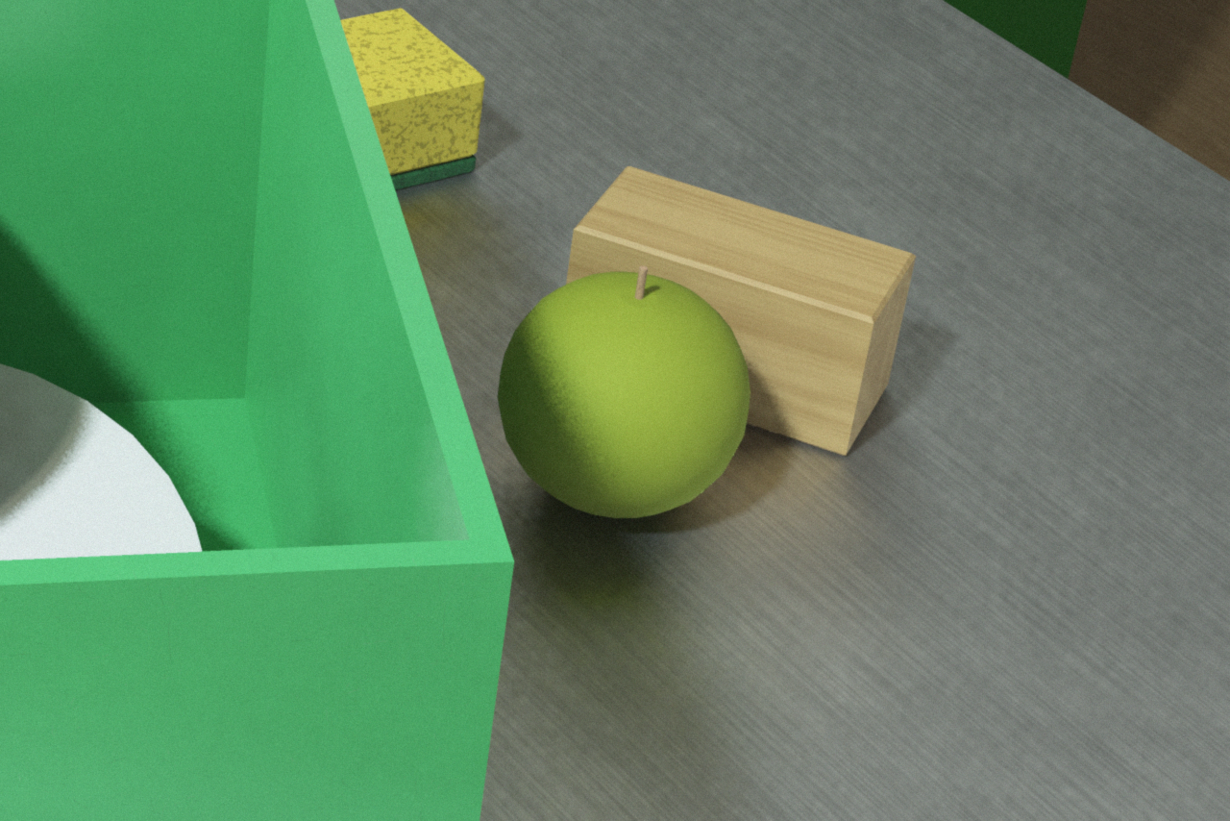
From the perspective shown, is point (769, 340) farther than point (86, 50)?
Yes

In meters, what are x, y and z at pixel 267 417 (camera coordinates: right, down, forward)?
(-0.101, 0.002, 0.831)

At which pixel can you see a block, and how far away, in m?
[769, 293], 0.878 m

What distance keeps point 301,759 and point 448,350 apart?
357mm

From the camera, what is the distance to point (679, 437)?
32.25 inches

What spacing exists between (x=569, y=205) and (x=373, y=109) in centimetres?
8.0

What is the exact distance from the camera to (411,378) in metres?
0.614

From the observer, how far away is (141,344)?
0.859 metres

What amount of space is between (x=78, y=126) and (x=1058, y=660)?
1.054 feet

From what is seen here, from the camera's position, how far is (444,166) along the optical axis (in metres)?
1.005

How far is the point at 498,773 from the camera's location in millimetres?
758

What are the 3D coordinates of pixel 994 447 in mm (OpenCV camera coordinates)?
(122, 12, 914)

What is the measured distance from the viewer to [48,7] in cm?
78.7

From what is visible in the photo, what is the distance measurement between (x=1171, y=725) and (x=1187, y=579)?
0.234 ft

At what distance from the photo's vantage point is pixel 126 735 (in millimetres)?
561

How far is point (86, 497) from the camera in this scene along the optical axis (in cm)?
73.4

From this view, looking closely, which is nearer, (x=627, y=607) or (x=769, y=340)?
(x=627, y=607)

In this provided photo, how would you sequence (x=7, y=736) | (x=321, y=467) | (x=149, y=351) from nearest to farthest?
(x=7, y=736)
(x=321, y=467)
(x=149, y=351)
